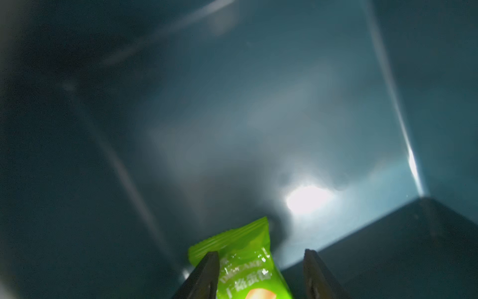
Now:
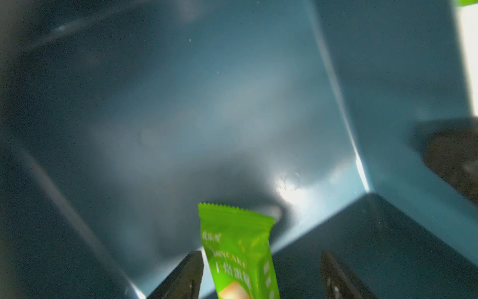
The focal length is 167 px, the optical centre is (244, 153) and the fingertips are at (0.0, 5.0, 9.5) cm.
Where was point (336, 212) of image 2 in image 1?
[378, 218]
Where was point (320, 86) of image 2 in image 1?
[373, 85]
